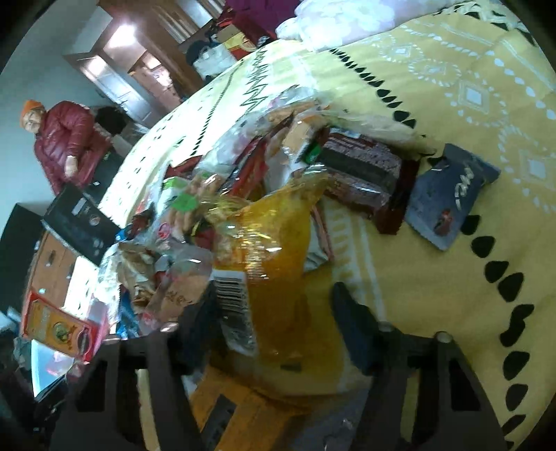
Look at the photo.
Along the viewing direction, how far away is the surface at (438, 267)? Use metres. Around 0.088 m.
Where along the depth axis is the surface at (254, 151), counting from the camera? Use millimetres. 173 mm or so.
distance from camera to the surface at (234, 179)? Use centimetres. Its depth is about 16.5 cm.
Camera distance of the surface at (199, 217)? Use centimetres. 15.8 cm from the camera.
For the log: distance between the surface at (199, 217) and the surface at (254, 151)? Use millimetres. They're about 72 mm apart.
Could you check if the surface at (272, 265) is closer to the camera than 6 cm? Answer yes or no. no
